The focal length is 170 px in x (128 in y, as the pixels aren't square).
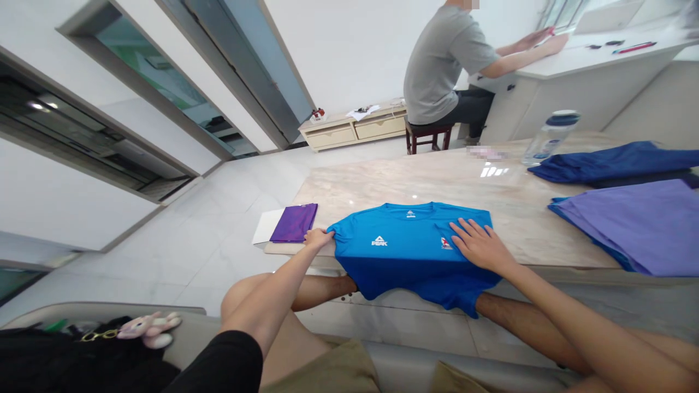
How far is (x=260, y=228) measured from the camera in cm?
124.3

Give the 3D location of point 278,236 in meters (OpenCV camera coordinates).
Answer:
(-0.276, 0.211, 0.686)

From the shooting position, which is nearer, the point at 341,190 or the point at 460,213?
the point at 460,213

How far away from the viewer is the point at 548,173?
581 millimetres

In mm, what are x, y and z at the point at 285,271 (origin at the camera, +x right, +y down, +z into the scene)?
(-131, 210, 364)

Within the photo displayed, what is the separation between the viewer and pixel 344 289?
623 mm

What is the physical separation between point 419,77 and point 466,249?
1103 mm

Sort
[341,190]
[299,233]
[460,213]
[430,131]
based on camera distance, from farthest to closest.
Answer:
[430,131] → [341,190] → [299,233] → [460,213]

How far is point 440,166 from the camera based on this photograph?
80.3 cm

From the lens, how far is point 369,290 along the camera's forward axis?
0.681 meters

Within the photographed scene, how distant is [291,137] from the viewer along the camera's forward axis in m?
2.988

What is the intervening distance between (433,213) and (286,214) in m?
0.610

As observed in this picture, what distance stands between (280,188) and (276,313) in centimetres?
180.6

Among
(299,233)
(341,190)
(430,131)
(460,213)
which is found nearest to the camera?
(460,213)

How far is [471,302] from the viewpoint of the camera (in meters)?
0.532

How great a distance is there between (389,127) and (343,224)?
5.601ft

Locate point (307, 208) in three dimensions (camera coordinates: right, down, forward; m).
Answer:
(-0.178, 0.071, 0.778)

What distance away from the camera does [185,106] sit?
5296 mm

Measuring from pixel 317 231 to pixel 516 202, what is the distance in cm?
65.8

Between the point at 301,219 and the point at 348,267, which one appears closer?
the point at 348,267

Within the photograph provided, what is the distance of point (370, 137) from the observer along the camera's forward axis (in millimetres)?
2012

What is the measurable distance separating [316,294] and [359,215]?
35.6cm
